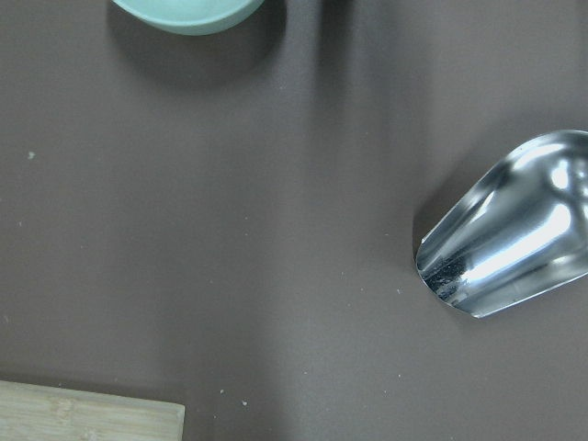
the surface at (x=257, y=284) observed depth - 32.0 centimeters
direct distance the surface at (x=230, y=317)–the surface at (x=379, y=149) - 17.0 centimeters
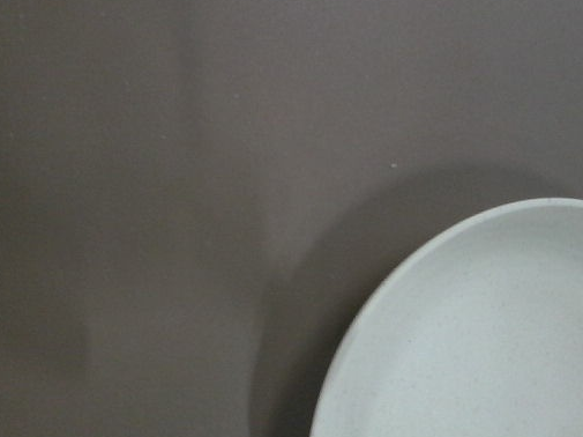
the surface at (x=283, y=399) observed depth - 21.1 centimeters
direct distance the surface at (x=184, y=192)–the surface at (x=180, y=335) - 5.2 centimeters
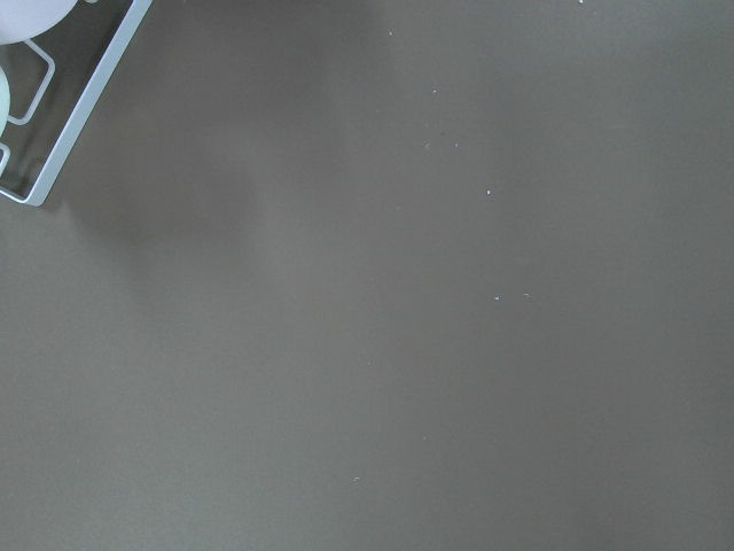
the surface at (x=154, y=160) observed depth - 33.1 centimeters
direct distance the surface at (x=695, y=206)–the surface at (x=111, y=362) - 37.2 centimeters
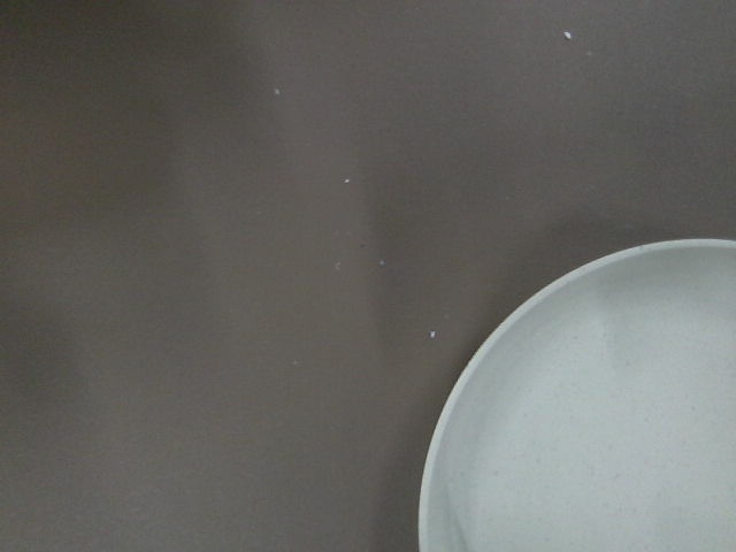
the surface at (x=582, y=443) observed depth - 21.5 centimeters
direct distance the surface at (x=480, y=504)–the surface at (x=515, y=189) - 12.7 centimeters
